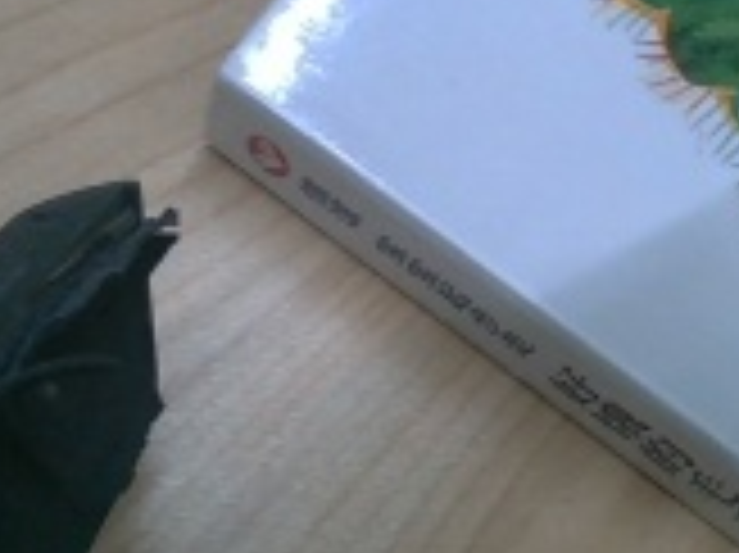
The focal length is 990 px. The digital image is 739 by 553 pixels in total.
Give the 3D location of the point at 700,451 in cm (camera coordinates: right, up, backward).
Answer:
(4.1, -2.1, -12.1)

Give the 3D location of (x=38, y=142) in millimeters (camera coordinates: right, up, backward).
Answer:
(-43, 17, -128)

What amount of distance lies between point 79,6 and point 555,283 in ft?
0.252

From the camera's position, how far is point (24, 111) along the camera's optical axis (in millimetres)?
129

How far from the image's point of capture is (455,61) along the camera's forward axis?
0.124 meters

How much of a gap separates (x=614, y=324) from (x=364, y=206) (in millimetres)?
34

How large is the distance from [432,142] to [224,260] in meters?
0.031

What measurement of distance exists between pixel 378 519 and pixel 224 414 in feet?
0.072

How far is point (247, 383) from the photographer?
122 millimetres

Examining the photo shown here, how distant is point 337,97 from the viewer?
0.122 metres

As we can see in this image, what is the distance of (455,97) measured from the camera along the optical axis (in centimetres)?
12.4

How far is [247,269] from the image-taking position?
0.420 ft

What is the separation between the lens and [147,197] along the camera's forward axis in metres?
0.128

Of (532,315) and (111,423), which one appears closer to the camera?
(111,423)

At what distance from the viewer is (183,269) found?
12.6cm

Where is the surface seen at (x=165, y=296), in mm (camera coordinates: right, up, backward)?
(-25, -2, -124)

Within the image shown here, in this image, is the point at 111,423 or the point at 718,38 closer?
the point at 111,423

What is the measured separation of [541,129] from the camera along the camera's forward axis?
12.4 cm

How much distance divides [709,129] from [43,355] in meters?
0.090

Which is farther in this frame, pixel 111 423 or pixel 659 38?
pixel 659 38
